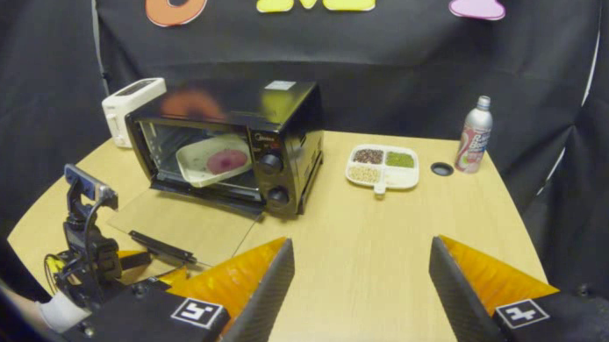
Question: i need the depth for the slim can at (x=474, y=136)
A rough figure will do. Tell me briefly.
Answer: Roughly 506 millimetres from the viewpoint.

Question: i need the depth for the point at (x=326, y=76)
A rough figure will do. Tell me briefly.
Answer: Roughly 756 millimetres from the viewpoint.

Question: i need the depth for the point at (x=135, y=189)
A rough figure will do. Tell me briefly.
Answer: Roughly 586 millimetres from the viewpoint.

